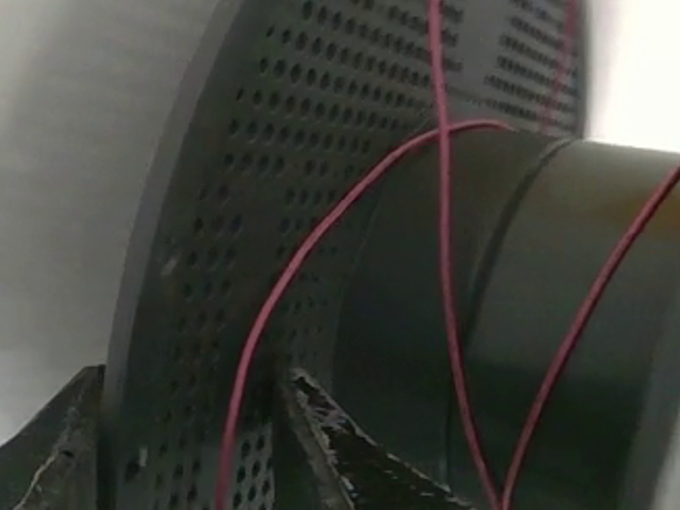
From the viewpoint of this photo, pixel (x=504, y=371) is 16 cm away.
The distance from the camera to the spool at (x=294, y=184) is 15 cm.
A string stretched from the spool at (x=294, y=184) to pixel (x=541, y=332) would measure 5 cm.
The straight-line distance between pixel (x=333, y=508) and pixel (x=290, y=173) is 7 cm.
Along the camera's viewing axis, pixel (x=290, y=173) is 15 cm out.
Pixel (x=333, y=508) has a depth from the camera of 9 cm.
The camera is separated from pixel (x=350, y=15) by 15 cm.
The depth of pixel (x=541, y=332) is 16 cm.
